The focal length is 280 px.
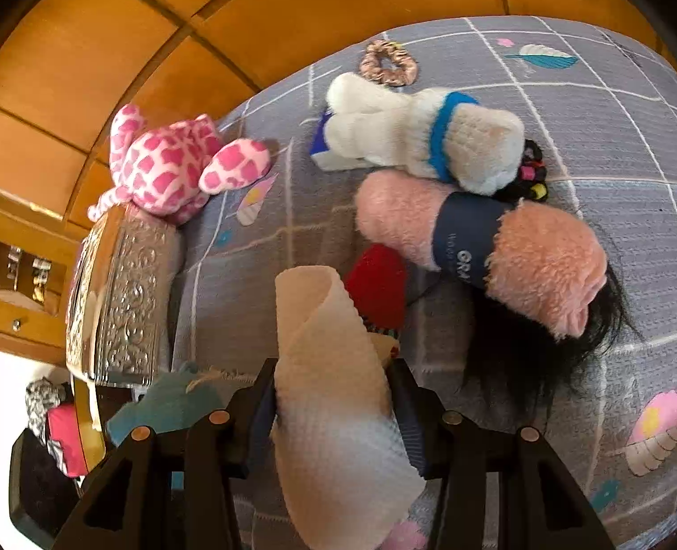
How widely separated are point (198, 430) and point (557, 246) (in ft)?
0.444

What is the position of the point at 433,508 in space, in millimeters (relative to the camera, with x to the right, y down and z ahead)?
(52, 124, 101)

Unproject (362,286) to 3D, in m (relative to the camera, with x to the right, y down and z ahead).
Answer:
(0.012, 0.006, 0.133)

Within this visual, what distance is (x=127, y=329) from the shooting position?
184 millimetres

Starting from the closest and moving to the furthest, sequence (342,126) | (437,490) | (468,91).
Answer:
1. (437,490)
2. (342,126)
3. (468,91)

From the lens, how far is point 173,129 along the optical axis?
0.707ft

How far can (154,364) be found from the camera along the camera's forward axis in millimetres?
203

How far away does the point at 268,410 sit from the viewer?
84 mm

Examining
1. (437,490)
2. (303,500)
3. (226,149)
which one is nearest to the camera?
(303,500)

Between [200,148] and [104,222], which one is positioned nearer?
[104,222]

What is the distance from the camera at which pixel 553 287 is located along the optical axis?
7.6 centimetres

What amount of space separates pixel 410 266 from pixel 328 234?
62 mm

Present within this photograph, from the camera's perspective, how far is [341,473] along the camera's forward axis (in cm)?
7.7

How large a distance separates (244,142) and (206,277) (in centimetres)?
13.2

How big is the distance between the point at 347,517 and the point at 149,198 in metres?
0.275

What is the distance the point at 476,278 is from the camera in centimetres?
10.2

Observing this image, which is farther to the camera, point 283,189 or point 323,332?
point 283,189

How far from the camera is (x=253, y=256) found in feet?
0.699

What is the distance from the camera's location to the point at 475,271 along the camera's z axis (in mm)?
101

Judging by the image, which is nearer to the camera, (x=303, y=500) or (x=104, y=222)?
(x=303, y=500)

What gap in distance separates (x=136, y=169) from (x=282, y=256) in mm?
166

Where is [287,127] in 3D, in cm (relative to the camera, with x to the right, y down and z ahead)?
(-5.3, -15.6, 25.6)
